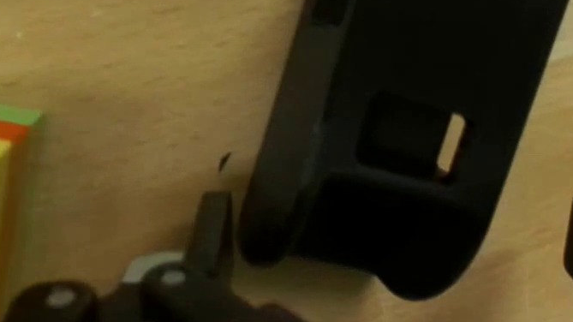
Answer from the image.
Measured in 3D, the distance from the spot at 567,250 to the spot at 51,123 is 13.5 cm.
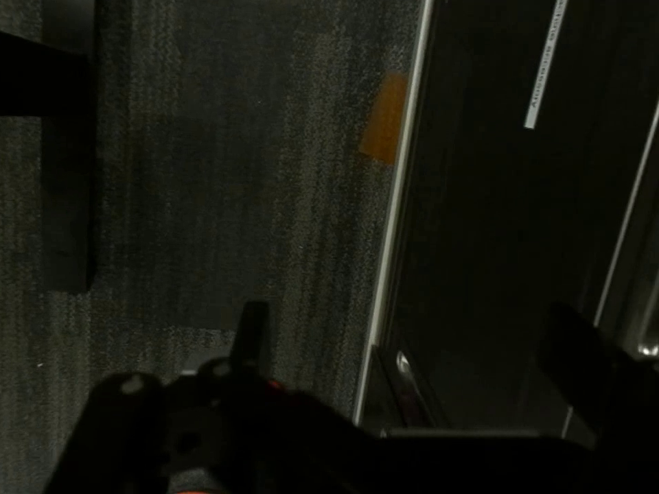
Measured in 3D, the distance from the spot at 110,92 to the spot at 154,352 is 43.0 cm.
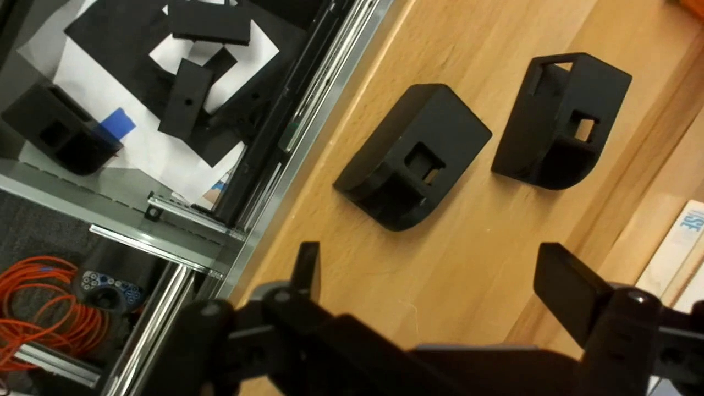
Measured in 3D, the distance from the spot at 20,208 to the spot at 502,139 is 120.9 cm.
